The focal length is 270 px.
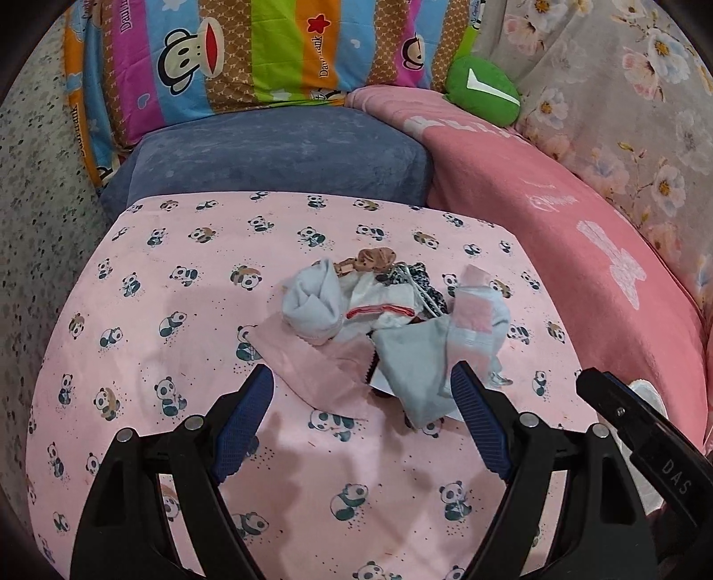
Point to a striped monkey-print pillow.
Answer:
(250,49)

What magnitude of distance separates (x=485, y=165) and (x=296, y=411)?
580mm

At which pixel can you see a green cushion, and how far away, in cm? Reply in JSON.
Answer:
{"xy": [484, 89], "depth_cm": 81.1}

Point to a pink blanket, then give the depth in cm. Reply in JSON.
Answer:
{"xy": [557, 232], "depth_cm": 40.1}

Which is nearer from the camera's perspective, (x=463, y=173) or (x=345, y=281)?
(x=345, y=281)

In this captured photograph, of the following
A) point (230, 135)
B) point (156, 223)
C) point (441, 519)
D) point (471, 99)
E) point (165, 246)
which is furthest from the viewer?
point (471, 99)

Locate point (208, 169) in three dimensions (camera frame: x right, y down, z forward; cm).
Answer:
(-27.2, -21.5, 39.1)

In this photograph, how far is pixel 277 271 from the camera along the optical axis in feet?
0.899

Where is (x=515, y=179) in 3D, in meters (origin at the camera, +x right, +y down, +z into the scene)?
(0.321, -0.238, 0.480)

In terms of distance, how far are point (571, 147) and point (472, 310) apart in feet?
3.549

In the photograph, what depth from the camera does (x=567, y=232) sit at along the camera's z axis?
396 mm

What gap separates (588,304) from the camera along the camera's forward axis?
0.369 meters

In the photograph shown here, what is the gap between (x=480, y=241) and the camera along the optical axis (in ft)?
1.241

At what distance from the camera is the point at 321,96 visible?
2.376 feet

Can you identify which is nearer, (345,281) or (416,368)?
(416,368)

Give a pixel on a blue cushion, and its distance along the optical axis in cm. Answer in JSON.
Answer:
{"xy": [276, 152], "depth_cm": 46.7}

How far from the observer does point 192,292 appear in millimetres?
239

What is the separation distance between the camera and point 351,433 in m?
0.188

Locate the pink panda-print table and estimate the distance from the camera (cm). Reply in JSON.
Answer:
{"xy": [178, 277], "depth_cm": 24.8}

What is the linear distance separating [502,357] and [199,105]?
2.840 ft

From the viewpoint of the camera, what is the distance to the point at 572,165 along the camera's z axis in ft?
2.547

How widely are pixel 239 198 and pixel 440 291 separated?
0.978 feet
